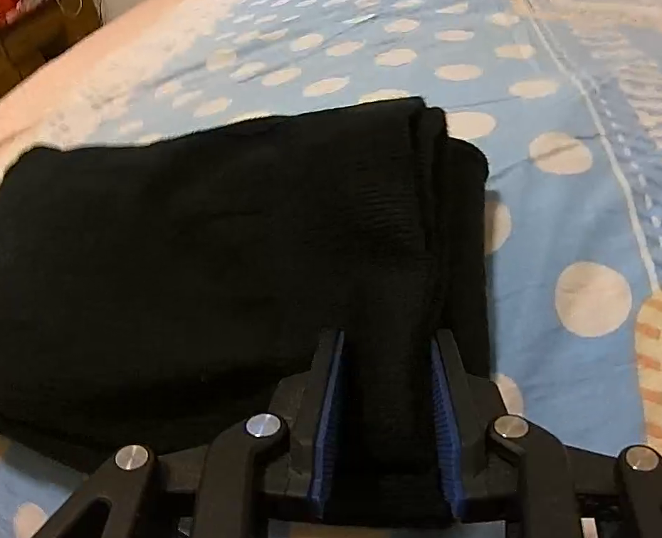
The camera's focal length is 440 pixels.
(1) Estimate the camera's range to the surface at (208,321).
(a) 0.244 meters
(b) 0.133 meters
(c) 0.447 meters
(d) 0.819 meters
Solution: (b)
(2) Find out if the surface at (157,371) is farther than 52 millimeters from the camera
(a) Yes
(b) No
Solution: (a)
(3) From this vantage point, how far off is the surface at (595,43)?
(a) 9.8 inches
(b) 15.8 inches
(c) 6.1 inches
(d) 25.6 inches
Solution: (a)
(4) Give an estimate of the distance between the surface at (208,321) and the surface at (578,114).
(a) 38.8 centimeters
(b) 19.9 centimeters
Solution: (b)
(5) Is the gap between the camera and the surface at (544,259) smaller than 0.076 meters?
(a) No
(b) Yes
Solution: (a)
